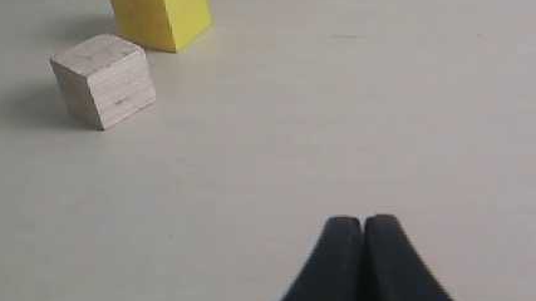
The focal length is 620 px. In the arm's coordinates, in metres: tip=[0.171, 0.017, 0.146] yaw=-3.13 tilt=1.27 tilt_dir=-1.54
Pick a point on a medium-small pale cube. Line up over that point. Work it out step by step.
Medium-small pale cube: pixel (103, 79)
Spot straight below the gripper: below the picture
Gap right in the picture ≈ -0.191 m
Gap up in the picture ≈ 0.294 m
Picture right, in the arm's axes = (cos(yaw), sin(yaw)) = (cos(-3.13), sin(-3.13)) = (-1.000, -0.012)
Picture up, in the arm's axes = (-sin(yaw), cos(yaw)) = (0.012, -1.000)
Move = gap right * picture right + gap up * picture up = -0.191 * (-1.000, -0.012) + 0.294 * (0.012, -1.000) = (0.195, -0.292) m
Target = tip + move = (0.171, 0.017) + (0.195, -0.292) = (0.366, -0.275) m
Distance to move = sqrt(0.195^2 + (-0.292)^2) = 0.351 m
Lined up to begin with (within 0.02 m)? 0.351 >= 0.02, so no
